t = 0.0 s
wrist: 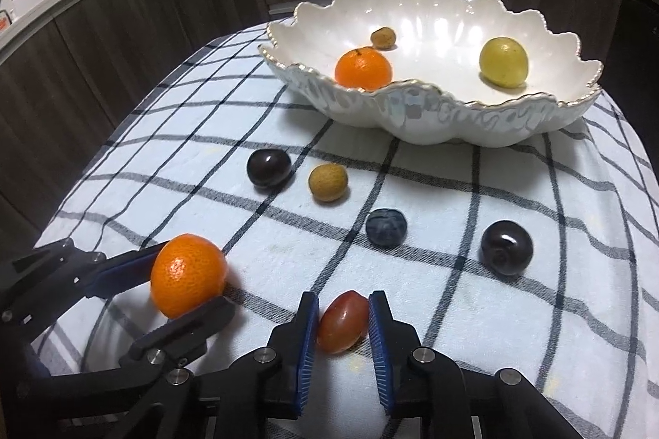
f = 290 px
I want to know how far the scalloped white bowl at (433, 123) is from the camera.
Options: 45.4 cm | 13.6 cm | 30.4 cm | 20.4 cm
13.6 cm
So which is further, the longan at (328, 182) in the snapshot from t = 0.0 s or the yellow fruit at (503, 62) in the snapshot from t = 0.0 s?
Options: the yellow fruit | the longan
the yellow fruit
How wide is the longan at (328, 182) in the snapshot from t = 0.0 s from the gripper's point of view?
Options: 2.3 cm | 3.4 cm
2.3 cm
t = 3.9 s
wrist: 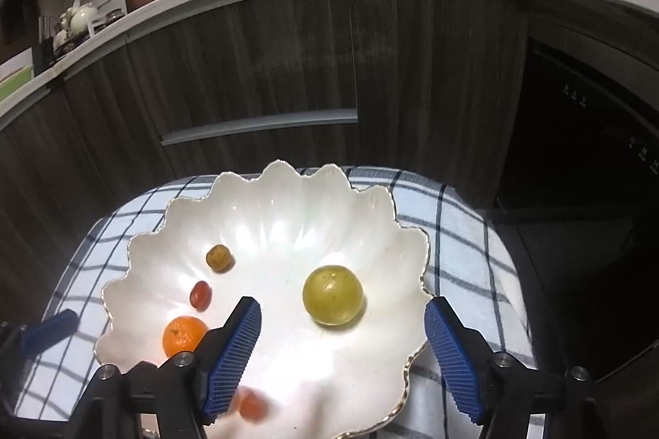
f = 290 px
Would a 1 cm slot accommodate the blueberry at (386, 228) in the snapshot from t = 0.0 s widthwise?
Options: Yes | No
No
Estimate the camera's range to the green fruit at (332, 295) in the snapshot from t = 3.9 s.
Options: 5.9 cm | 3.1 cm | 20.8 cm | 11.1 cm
20.8 cm
